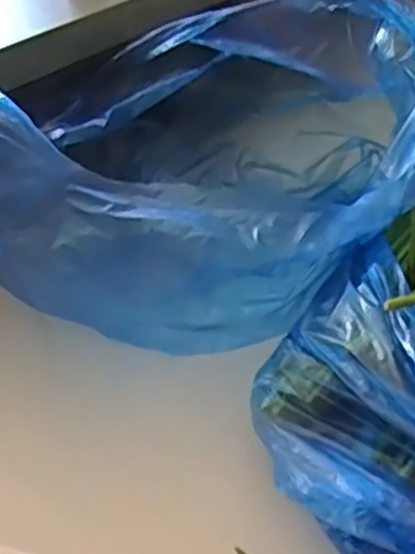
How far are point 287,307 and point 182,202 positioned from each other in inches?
3.46

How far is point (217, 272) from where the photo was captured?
40.1 cm

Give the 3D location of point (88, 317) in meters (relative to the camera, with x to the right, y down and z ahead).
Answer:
(-0.072, 0.024, 0.427)

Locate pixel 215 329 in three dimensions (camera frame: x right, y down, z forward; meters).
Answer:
(0.004, 0.031, 0.412)

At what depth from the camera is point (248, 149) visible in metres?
0.575

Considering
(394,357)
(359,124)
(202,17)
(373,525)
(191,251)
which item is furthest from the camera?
(359,124)

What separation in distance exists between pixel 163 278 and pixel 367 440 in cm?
14.5

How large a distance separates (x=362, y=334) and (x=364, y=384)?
2.7cm

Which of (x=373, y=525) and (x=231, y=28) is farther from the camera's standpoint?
(x=231, y=28)

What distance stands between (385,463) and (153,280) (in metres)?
0.163

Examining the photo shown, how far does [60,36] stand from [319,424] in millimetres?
336

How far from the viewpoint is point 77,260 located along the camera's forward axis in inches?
15.62

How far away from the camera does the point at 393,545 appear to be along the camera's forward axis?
29.3cm

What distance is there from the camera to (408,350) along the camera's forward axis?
1.108 ft

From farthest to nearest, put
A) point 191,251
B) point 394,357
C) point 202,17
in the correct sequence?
point 202,17
point 191,251
point 394,357

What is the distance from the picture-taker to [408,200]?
401 mm

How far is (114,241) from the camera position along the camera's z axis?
39.0cm

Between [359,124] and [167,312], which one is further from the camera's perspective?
[359,124]

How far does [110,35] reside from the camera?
53.6cm

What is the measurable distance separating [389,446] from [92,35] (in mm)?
366

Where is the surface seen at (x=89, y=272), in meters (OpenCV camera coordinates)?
(-0.067, -0.002, 0.402)

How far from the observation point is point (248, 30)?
1.595 feet

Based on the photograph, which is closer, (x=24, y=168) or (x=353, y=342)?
(x=353, y=342)
